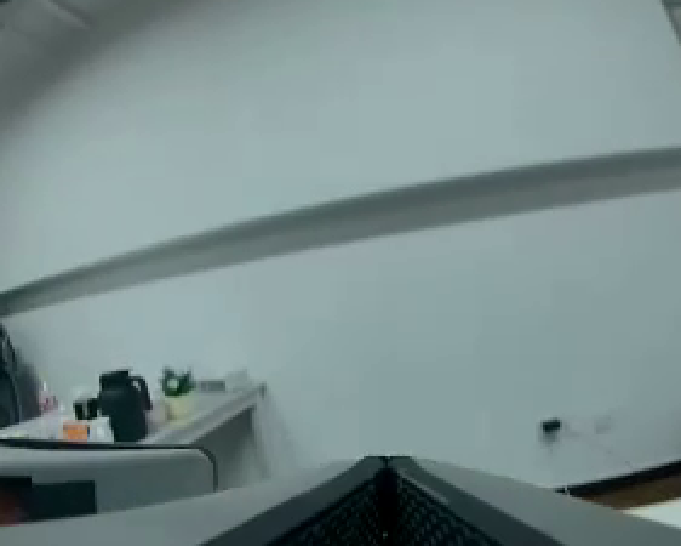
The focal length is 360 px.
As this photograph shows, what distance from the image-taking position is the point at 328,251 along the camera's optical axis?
1.811 metres

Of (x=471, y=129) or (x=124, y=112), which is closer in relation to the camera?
(x=471, y=129)

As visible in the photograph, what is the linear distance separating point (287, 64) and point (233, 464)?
7.284 ft

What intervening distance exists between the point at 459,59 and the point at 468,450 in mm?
1854

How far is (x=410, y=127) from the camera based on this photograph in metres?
1.590

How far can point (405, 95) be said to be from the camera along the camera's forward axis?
159.3 centimetres

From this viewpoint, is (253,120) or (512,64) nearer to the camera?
(512,64)

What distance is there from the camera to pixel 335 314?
1794 millimetres

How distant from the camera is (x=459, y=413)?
158.4cm

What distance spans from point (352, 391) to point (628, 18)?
2.319 meters

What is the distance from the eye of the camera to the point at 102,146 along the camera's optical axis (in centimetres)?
221.2

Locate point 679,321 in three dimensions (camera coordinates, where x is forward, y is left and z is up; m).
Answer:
(1.256, -1.560, -0.217)

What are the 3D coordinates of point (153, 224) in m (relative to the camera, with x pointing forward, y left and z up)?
(2.049, 1.081, 0.281)

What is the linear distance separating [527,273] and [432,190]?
57.7cm

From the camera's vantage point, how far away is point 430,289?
5.412 ft

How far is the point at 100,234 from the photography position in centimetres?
219.7

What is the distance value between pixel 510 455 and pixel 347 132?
5.657ft

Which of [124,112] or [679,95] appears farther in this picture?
[124,112]

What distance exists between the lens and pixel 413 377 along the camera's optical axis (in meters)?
1.662

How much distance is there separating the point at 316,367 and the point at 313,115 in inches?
49.21

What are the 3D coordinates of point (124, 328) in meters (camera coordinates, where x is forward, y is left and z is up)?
(2.235, 1.399, -0.346)
